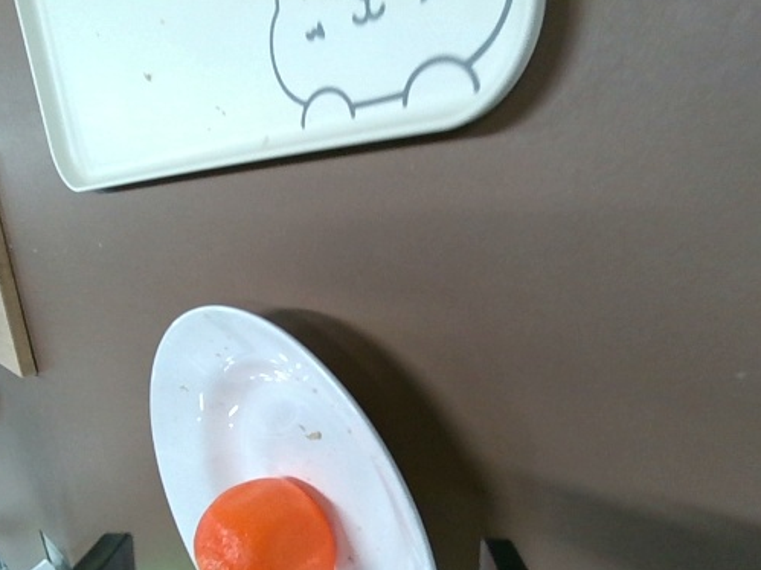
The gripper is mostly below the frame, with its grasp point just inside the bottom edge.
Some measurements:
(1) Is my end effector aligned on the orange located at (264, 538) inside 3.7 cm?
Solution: No
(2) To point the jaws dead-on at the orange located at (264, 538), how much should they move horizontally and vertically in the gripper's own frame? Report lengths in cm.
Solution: Left 2.9 cm, then down 4.9 cm
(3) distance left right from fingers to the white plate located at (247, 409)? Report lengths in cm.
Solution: Left 4.5 cm
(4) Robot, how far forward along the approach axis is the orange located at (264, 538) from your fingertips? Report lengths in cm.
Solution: 11.0 cm
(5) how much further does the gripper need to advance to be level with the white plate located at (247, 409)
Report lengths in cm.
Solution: 16.6 cm
